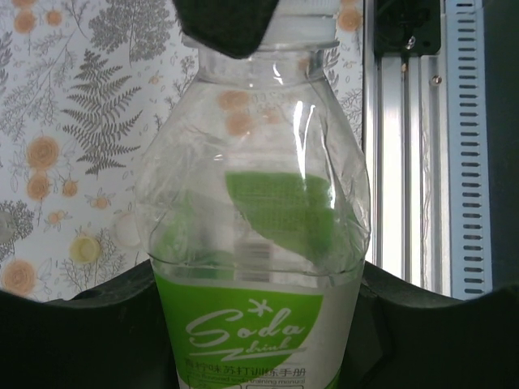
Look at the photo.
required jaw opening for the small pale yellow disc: 35mm.
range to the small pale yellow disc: 357mm.
